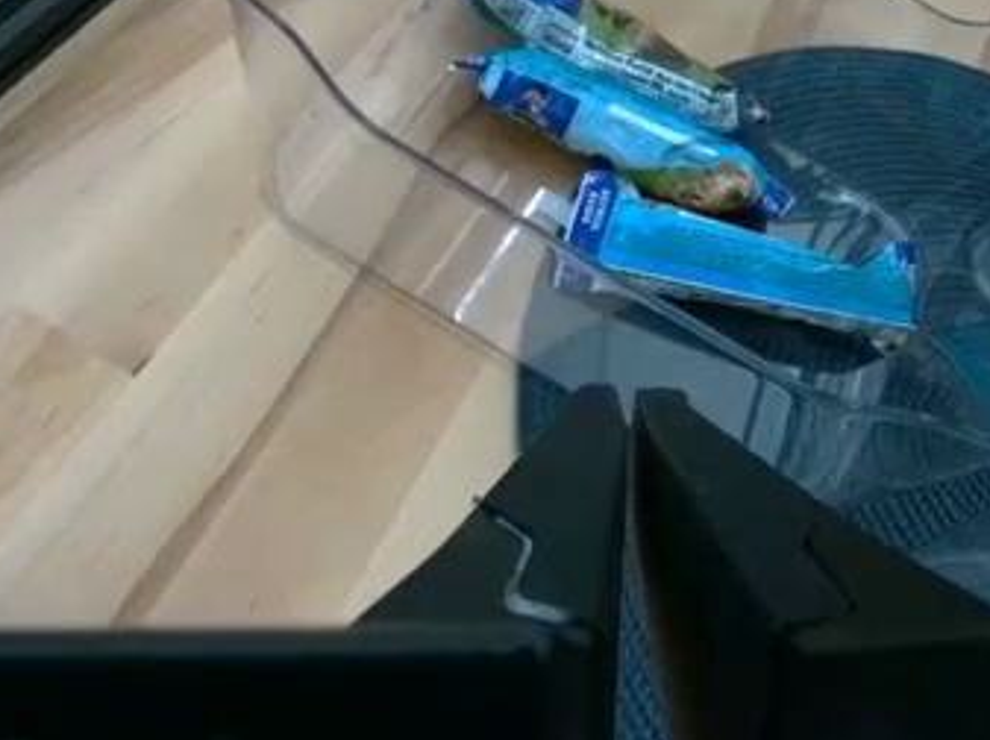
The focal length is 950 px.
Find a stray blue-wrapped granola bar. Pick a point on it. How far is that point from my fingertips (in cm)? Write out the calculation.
Where the fingertips would meet: pixel (628, 428), depth ≈ 11.0 cm
Stray blue-wrapped granola bar: pixel (685, 165), depth ≈ 34.1 cm
Forward = object depth − fingertip depth = 34.1 − 11.0 = 23.1 cm
Right of the fingertips ≈ 4.2 cm
Down from the fingertips ≈ -5.3 cm
Distance = √(forward² + right² + down²) = √(23.1² + 4.2² + (-5.3)²) = 24.1 cm
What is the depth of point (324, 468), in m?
0.282
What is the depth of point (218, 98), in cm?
33.5
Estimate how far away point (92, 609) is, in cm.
24.9
